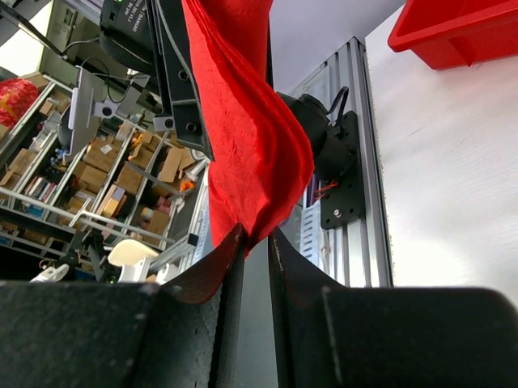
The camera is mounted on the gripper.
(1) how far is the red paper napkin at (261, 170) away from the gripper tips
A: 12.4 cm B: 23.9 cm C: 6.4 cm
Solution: C
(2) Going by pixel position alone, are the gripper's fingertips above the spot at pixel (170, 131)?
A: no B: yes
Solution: A
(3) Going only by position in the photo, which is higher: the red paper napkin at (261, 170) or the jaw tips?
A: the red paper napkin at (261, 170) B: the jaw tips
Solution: A
